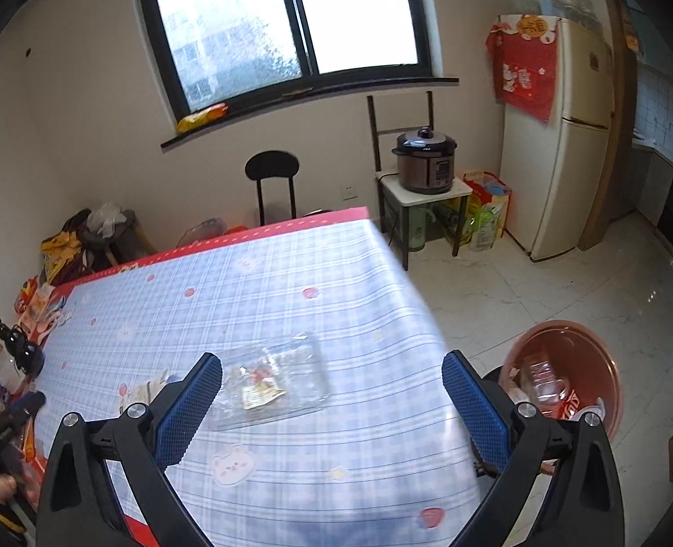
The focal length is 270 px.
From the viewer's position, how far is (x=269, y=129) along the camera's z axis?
1142 mm

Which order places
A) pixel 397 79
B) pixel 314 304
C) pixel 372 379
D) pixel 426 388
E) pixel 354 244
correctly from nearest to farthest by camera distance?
1. pixel 426 388
2. pixel 372 379
3. pixel 314 304
4. pixel 354 244
5. pixel 397 79

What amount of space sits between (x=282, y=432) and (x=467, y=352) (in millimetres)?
977

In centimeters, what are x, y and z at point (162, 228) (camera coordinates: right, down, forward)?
(-98.6, -25.9, 130.6)

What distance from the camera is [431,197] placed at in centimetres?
113.0

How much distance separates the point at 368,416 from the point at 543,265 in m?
1.546

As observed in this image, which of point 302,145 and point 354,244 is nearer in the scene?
point 354,244

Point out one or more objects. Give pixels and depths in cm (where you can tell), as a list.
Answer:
- bin (597, 348)
- floor (553, 291): 113.3 cm
- crinkled clear plastic wrapper (278, 379)

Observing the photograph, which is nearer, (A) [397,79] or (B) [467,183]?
(A) [397,79]

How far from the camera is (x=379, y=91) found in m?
1.117

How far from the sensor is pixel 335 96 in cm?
110.1

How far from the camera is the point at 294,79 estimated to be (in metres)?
1.093

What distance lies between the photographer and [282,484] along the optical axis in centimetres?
24.1

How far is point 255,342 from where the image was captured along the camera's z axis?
39.6cm

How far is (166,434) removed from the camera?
5.9 centimetres

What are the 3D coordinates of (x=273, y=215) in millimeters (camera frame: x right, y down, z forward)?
(-343, -316, 1449)

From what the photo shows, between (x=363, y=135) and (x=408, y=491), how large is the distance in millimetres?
1408

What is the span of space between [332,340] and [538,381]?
13.16 inches
